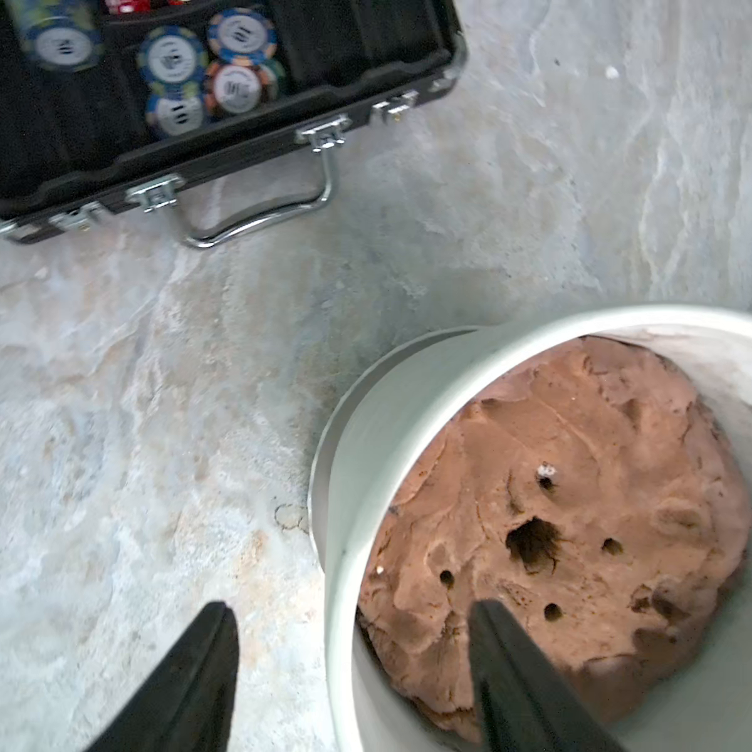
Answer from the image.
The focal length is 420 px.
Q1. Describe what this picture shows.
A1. A gripper is over a marbled grey surface with a white pot containing a brown, clay-like material with holes in it, near an open black case of poker chips.

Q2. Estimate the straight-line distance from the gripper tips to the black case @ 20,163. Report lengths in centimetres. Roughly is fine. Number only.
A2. 31

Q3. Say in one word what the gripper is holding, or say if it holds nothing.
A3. Nothing

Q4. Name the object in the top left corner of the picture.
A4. An open black poker chip case

